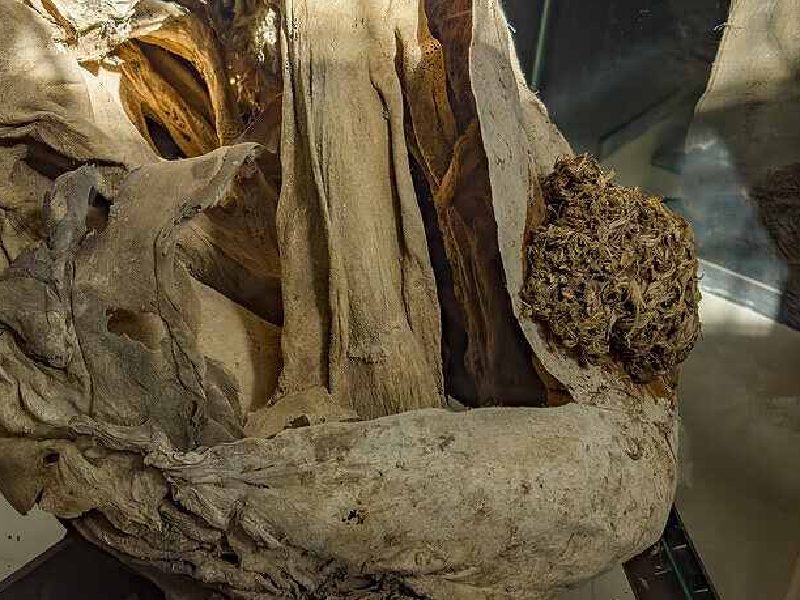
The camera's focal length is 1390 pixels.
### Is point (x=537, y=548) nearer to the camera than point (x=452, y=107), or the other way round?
point (x=537, y=548)

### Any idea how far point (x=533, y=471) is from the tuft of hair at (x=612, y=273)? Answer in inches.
5.3 inches

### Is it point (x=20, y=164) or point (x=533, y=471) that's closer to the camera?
point (x=533, y=471)

